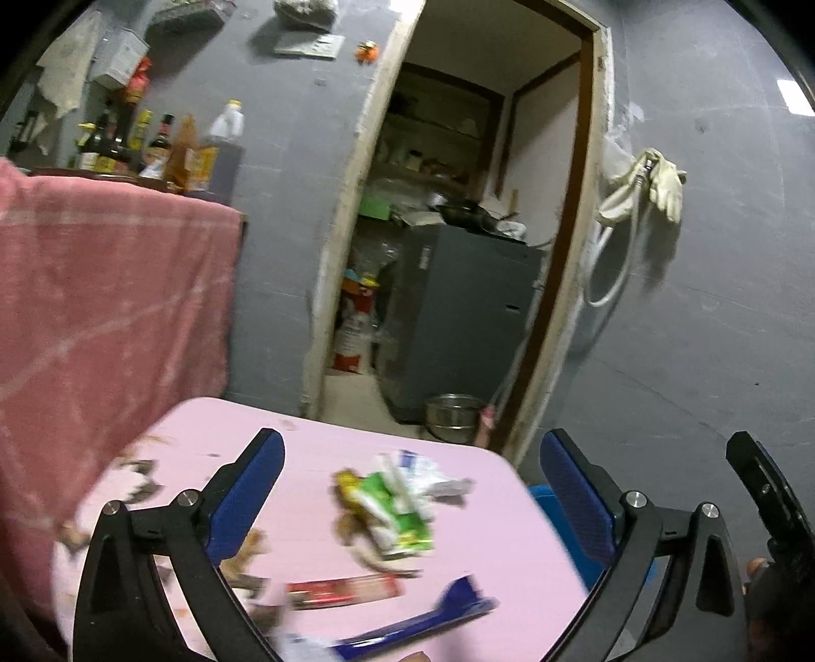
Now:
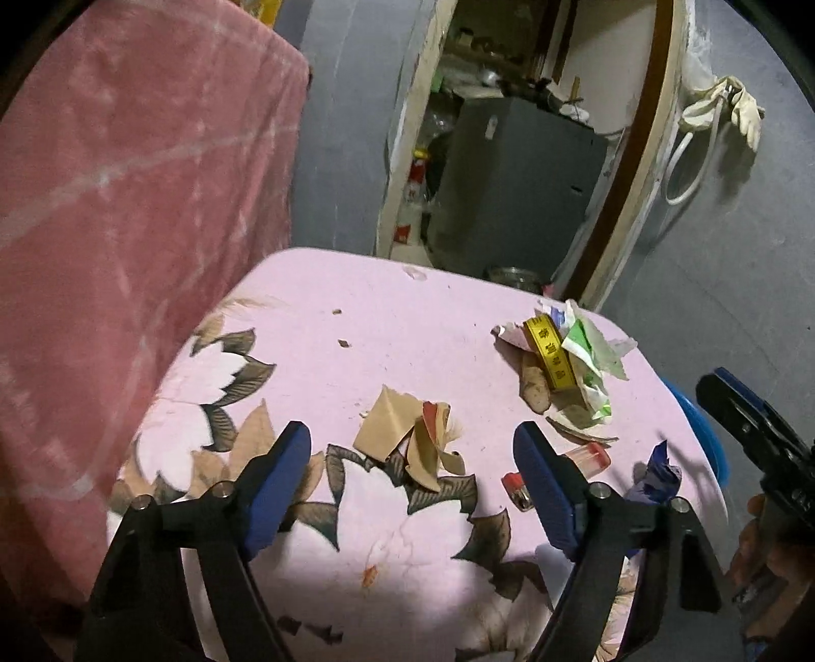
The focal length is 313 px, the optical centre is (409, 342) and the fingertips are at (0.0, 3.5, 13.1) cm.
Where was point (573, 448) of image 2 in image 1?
[367, 575]
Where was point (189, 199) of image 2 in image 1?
[121, 358]
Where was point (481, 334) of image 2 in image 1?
[321, 480]
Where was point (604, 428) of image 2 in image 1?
[417, 561]
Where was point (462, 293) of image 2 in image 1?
[322, 441]
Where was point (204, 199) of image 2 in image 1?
[133, 356]
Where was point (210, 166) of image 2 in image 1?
[137, 332]
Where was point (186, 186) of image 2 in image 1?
[118, 349]
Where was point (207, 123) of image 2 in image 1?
[131, 300]
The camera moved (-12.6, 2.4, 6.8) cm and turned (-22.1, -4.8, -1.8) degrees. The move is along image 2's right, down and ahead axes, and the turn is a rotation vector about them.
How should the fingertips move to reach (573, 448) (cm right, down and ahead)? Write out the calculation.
Same point in image 1: (367, 575)
Lens distortion: too large to triangulate
Depth by eye: about 17.7 cm
Right of the camera: about 10.8 cm
Down from the camera: about 7.0 cm
From the fingertips = (right, down, depth) - fingertips = (10.8, 7.0, 17.7) - (0.0, 3.5, 13.1) = (10.8, 3.5, 4.6) cm
Between the fingers? no
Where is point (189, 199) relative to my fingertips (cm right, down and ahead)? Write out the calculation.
Same point in image 1: (121, 358)
Lens distortion: too large to triangulate
Depth by eye: about 17.7 cm
Right of the camera: about -16.9 cm
Down from the camera: about -11.0 cm
From the fingertips = (right, down, depth) - fingertips = (-16.9, -11.0, 17.7) - (0.0, 3.5, 13.1) = (-16.9, -14.5, 4.6) cm
Between the fingers? no
